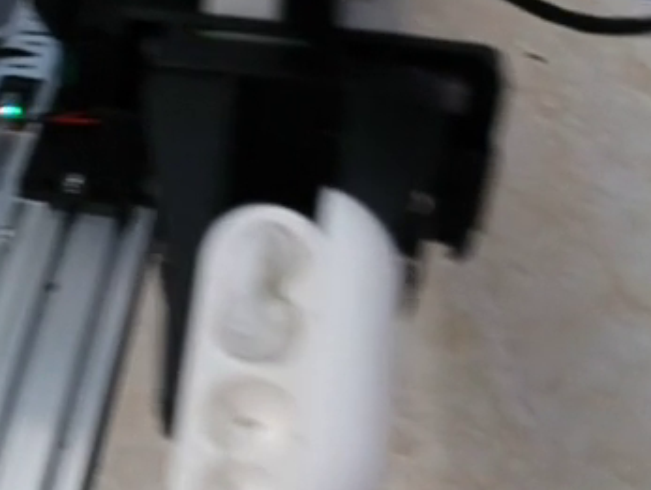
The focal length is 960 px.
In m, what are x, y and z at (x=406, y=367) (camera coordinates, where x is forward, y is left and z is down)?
(0.490, -0.041, 0.062)

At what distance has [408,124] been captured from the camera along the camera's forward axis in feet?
0.684

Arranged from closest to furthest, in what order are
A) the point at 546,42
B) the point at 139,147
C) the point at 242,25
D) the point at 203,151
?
the point at 203,151 < the point at 242,25 < the point at 139,147 < the point at 546,42

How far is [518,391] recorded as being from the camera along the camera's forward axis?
48.7 centimetres

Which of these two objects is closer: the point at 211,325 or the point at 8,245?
the point at 211,325

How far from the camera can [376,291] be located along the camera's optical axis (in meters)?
0.168

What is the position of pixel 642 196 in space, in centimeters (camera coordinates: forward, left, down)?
(57.7, -19.5, -2.9)

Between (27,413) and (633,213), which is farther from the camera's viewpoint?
(633,213)

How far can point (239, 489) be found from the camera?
0.169 m

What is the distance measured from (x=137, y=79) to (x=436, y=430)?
0.939ft

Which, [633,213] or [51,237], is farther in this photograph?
[633,213]

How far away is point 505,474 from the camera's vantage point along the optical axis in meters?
0.459

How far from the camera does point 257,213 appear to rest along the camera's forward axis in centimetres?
18.5

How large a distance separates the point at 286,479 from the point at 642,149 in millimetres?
493

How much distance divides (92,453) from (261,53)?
0.285 metres

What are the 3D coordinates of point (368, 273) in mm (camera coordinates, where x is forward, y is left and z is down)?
(169, -8, 5)

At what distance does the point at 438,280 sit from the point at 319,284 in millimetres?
355

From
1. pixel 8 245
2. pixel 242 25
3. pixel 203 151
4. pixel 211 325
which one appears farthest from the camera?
pixel 8 245

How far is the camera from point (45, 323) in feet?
1.588

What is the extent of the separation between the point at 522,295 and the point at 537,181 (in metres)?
0.088

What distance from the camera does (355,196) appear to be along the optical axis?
0.198 meters

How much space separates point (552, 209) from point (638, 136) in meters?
0.096

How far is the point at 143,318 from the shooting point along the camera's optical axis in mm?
494
